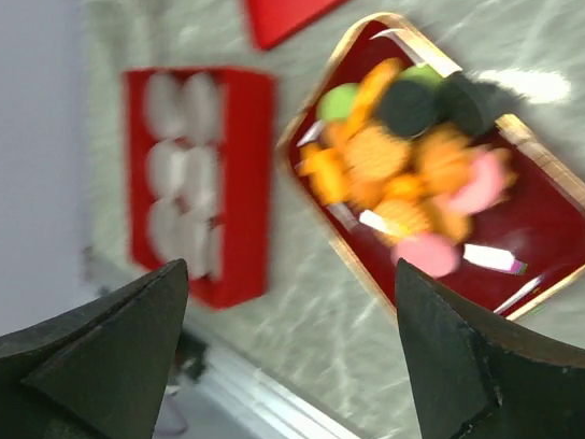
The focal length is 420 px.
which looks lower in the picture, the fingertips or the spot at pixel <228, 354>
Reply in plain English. The spot at pixel <228, 354> is lower in the picture.
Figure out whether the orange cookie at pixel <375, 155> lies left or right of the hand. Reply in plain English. Right, I think.
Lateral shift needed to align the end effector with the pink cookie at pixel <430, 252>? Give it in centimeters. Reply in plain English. About 9.8 cm to the right, I think.
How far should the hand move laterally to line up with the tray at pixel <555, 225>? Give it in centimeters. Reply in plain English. About 16.9 cm to the right, I think.
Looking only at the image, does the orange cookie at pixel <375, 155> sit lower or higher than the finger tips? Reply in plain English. The orange cookie at pixel <375, 155> is higher in the image.
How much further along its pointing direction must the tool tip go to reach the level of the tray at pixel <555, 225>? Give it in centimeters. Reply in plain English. About 9.2 cm.
